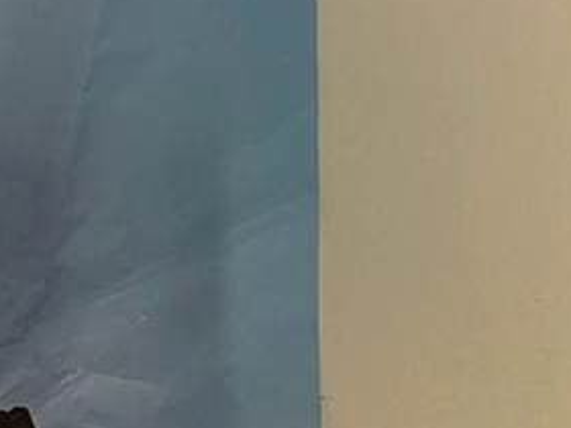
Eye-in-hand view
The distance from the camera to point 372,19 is 44.8 cm.
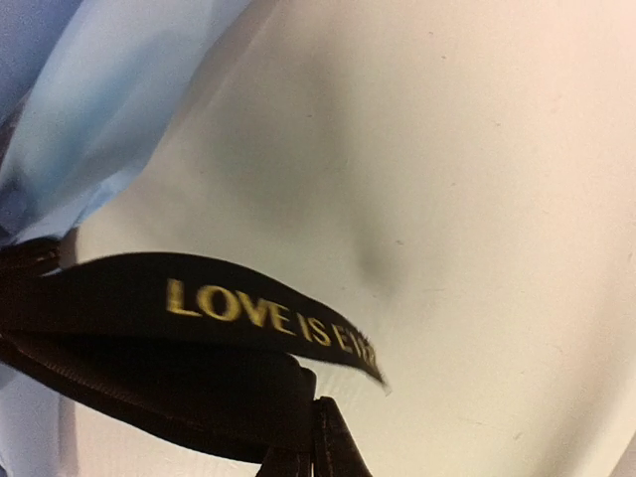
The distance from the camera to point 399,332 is 14.6 cm.
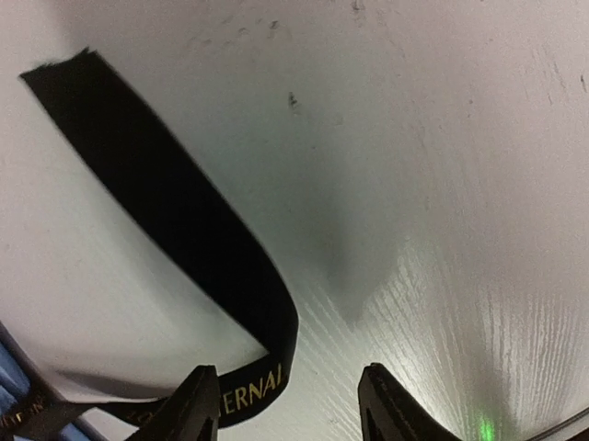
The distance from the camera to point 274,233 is 9.8 cm.
